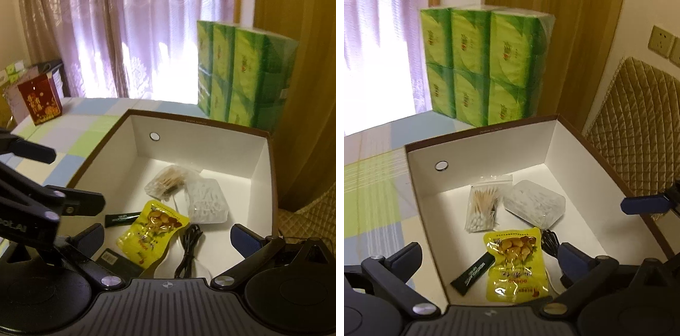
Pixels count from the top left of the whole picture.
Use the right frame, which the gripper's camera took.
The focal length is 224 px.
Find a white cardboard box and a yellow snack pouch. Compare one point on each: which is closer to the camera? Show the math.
White cardboard box: at (550, 147), depth ≈ 38.4 cm
Yellow snack pouch: at (515, 265), depth ≈ 27.7 cm
Compare the depths: 27.7 < 38.4
Answer: yellow snack pouch
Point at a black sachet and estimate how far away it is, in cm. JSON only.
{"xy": [472, 274], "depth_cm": 27.7}
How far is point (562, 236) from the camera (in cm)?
33.1
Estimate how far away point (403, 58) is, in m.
1.03
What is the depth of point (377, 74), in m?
1.03
